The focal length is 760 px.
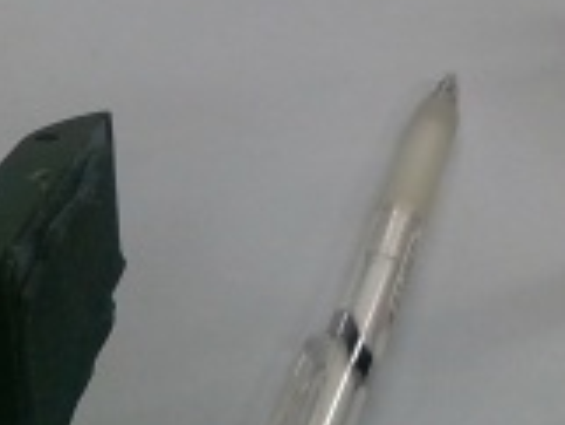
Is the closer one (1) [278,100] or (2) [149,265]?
(2) [149,265]

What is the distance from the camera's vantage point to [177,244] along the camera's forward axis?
16.7 cm

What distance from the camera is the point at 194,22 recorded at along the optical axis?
20.9 cm

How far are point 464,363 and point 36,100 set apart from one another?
116 mm

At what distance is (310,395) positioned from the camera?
0.14 m

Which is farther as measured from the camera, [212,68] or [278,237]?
[212,68]

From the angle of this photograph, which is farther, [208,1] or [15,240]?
[208,1]

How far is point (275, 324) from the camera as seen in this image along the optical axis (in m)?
0.16

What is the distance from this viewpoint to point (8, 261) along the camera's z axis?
69 millimetres

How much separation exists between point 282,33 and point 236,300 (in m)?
0.09

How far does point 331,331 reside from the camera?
155 millimetres

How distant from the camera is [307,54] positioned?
0.21m

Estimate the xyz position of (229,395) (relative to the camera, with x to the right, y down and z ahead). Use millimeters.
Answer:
(-10, 35, 150)

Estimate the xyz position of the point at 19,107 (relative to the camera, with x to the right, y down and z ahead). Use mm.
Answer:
(-63, -25, 180)

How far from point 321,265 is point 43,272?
0.10 meters

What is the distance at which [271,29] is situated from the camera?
0.21m
